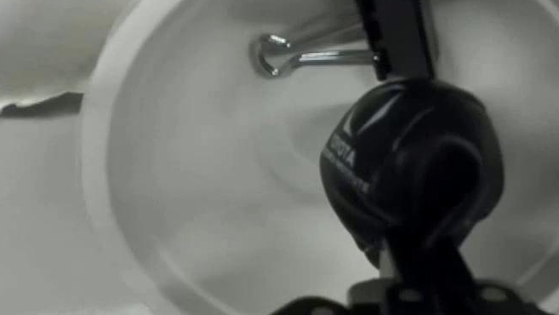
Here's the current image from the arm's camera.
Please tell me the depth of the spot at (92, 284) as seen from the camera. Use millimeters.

260 mm

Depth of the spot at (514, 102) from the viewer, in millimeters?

194 mm

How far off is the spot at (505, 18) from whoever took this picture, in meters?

0.177 m

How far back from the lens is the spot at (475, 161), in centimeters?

15.4 cm

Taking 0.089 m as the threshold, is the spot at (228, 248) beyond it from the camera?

Yes

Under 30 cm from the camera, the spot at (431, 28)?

Yes

